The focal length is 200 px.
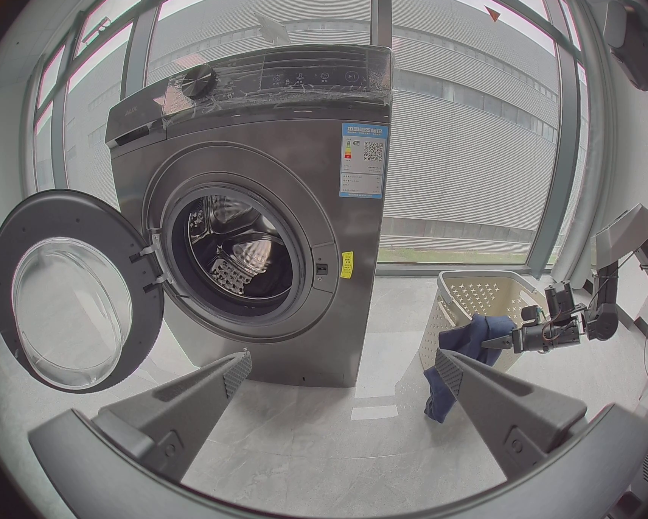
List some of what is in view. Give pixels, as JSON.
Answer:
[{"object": "round door", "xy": [70, 293]}]

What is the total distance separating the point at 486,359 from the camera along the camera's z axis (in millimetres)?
333

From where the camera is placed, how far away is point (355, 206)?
0.298 meters

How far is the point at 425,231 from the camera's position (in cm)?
112.3

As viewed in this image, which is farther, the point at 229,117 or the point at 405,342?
the point at 405,342

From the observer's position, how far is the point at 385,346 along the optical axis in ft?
2.397

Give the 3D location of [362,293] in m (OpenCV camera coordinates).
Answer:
(0.075, 0.068, 0.379)

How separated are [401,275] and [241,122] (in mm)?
1159

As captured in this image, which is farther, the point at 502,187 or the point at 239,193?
the point at 502,187

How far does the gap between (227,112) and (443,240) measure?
1.299 metres

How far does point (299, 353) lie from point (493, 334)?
47.0 cm

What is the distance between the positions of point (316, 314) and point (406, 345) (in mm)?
523

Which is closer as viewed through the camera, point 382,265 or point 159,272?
point 159,272

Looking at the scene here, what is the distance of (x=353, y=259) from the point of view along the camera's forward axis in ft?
1.125

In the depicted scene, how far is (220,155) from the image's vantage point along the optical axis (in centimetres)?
27.8

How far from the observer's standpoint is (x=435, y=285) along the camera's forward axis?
42.37 inches

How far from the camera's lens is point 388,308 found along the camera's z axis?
92.7cm

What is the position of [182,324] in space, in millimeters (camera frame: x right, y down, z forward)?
(-414, 189, 490)
